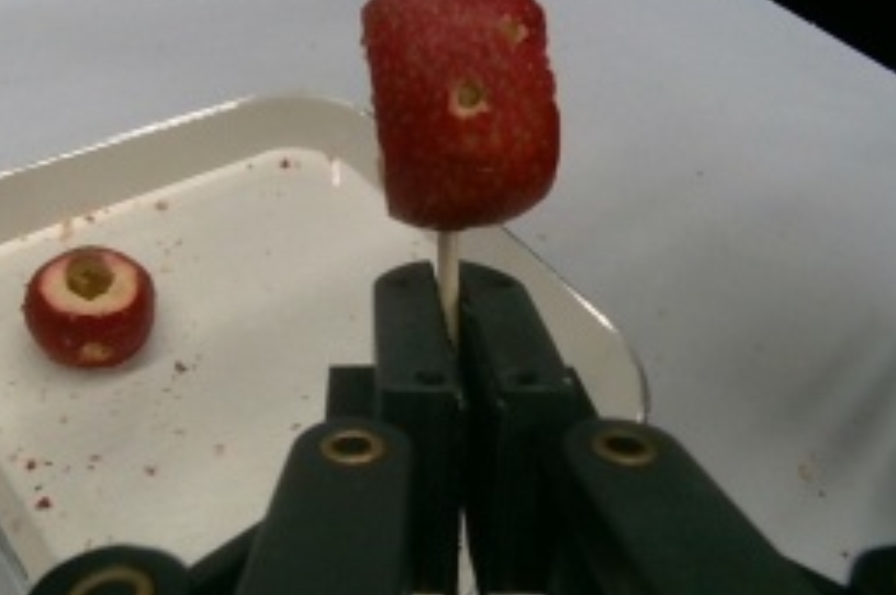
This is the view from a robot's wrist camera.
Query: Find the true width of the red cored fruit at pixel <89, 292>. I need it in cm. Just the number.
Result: 2.7
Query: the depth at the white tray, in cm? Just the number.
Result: 16.8
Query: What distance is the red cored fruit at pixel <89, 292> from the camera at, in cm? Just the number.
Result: 17.8
